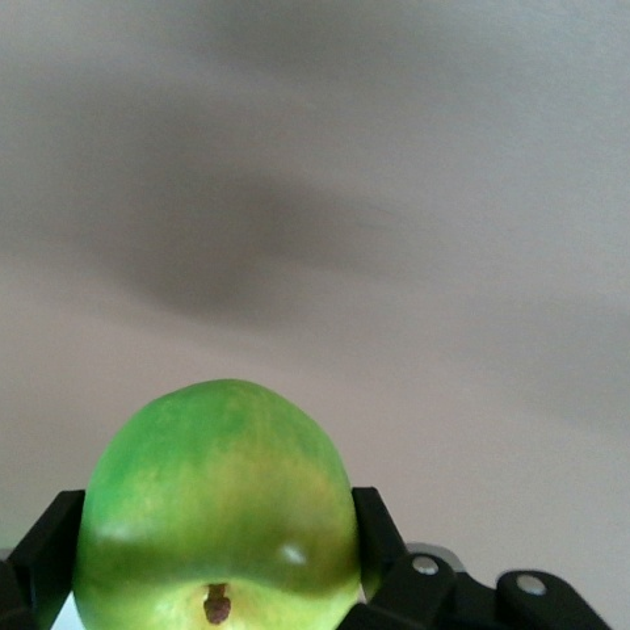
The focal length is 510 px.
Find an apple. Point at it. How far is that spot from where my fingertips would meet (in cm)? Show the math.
Where the fingertips would meet: at (219, 501), depth ≈ 16.4 cm
Apple: at (218, 524), depth ≈ 11.9 cm
Forward = object depth - fingertip depth = 11.9 - 16.4 = -4.5 cm
Right of the fingertips ≈ 0.3 cm
Down from the fingertips ≈ -1.1 cm
Distance = √(forward² + right² + down²) = √((-4.5)² + 0.3² + (-1.1)²) = 4.6 cm
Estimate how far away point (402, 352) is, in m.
0.325
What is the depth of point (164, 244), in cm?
32.3
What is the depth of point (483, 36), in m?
0.223
